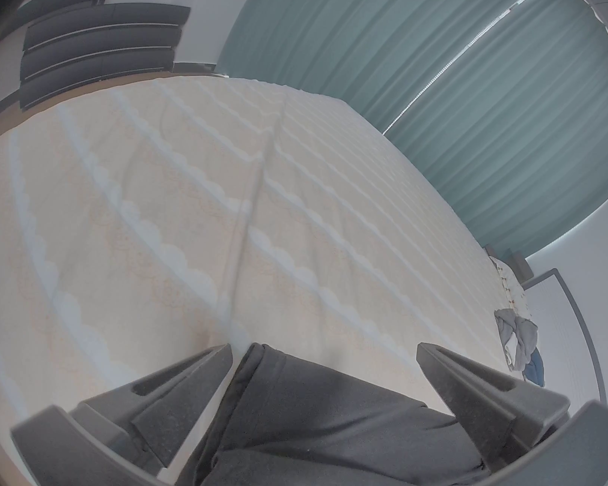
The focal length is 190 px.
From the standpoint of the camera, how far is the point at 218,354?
0.082 meters

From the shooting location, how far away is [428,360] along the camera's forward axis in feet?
0.232

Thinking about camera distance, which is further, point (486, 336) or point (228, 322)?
point (486, 336)

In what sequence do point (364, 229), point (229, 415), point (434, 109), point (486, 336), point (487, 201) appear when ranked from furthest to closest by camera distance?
point (487, 201)
point (434, 109)
point (486, 336)
point (364, 229)
point (229, 415)

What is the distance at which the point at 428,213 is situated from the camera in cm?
55.6

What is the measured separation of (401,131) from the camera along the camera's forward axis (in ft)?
3.784

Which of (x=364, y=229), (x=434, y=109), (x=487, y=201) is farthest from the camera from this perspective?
(x=487, y=201)

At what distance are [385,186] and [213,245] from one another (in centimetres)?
42.3

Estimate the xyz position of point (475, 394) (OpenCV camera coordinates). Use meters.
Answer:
(0.056, 0.050, 0.038)

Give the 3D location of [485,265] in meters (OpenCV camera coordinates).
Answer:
(0.995, 0.110, 0.796)

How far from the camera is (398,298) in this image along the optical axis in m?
0.233

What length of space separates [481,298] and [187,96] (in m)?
0.880

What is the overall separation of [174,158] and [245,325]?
18.5 centimetres

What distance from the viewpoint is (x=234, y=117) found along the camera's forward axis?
28.5 centimetres

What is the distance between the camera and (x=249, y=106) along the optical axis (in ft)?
1.103

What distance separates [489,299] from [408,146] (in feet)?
3.688

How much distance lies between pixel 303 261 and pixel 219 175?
130 millimetres

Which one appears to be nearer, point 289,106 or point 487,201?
point 289,106

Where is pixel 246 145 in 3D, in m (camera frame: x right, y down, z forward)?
(-0.083, -0.138, 0.256)

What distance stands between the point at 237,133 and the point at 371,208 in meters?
0.251

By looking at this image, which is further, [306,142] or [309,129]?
[309,129]

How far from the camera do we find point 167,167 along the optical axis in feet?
0.559

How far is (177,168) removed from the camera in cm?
17.6
